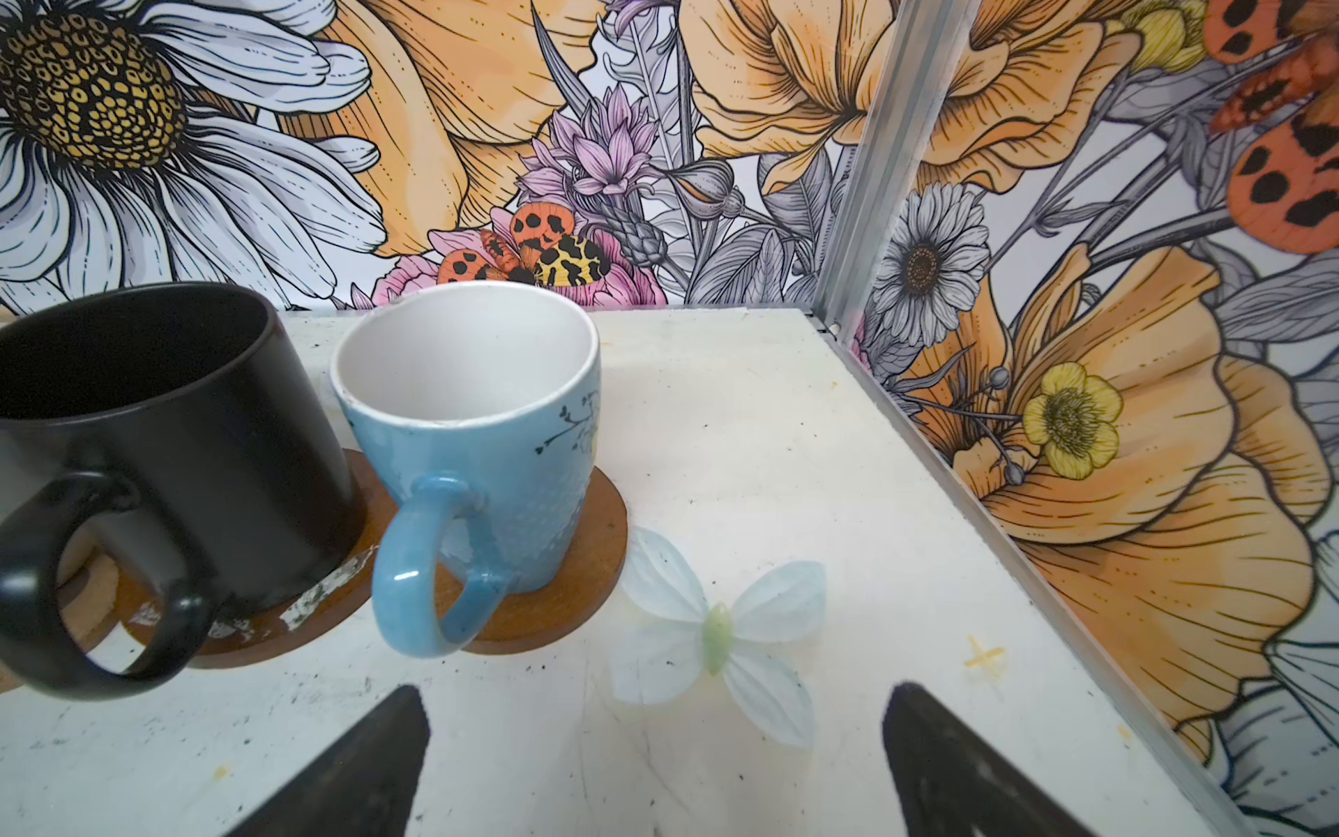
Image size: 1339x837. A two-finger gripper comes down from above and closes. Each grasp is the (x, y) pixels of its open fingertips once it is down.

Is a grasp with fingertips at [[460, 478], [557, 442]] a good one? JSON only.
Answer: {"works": false, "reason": "too_narrow"}

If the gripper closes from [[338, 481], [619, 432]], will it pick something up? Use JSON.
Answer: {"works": true}

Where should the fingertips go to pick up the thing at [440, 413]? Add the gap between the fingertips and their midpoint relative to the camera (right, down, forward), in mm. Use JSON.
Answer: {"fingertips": [[342, 465], [616, 425]], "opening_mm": 90, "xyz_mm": [-58, 1, 162]}

